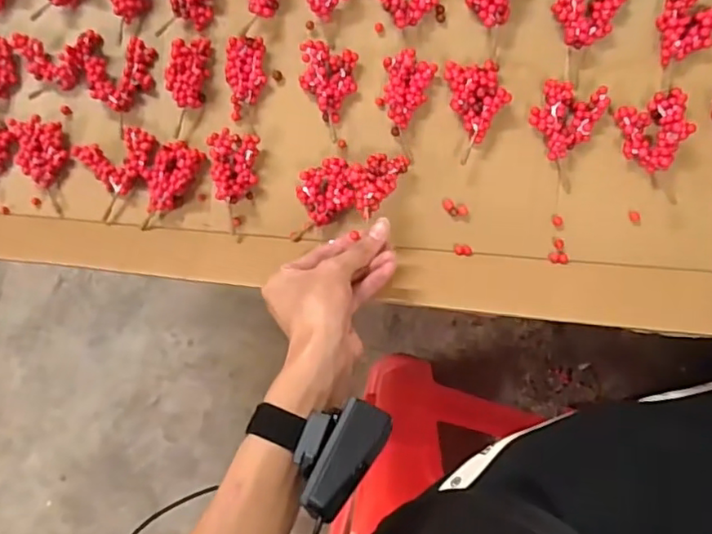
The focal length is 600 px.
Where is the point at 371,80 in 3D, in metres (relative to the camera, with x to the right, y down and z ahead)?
(0.013, -0.164, 0.529)

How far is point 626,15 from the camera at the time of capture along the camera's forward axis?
49.8 cm

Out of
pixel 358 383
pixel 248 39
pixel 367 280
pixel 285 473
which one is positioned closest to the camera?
pixel 285 473

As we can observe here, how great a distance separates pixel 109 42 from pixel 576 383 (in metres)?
0.82

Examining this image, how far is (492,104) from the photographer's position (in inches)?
19.52

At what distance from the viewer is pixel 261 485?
363mm

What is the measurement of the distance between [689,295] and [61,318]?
3.325 feet

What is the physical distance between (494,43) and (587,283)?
21.6 centimetres

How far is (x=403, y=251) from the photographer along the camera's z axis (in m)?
0.52

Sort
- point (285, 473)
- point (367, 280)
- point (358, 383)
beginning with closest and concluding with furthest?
point (285, 473) < point (367, 280) < point (358, 383)

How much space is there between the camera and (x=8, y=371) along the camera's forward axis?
1112mm

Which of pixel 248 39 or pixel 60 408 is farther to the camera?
pixel 60 408

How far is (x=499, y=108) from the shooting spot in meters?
0.50

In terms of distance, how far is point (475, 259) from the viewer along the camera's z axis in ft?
1.70

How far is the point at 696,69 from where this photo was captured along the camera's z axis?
49.5cm

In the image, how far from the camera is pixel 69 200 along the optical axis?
0.57m

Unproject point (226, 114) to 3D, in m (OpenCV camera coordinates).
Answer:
(-0.118, -0.138, 0.548)

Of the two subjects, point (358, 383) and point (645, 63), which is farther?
point (358, 383)

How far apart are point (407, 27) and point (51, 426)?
0.98 metres

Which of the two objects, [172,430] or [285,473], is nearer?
[285,473]

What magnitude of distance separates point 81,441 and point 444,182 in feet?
3.03

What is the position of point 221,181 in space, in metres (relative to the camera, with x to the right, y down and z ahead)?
(-0.117, -0.075, 0.527)

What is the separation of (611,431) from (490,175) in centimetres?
22.6
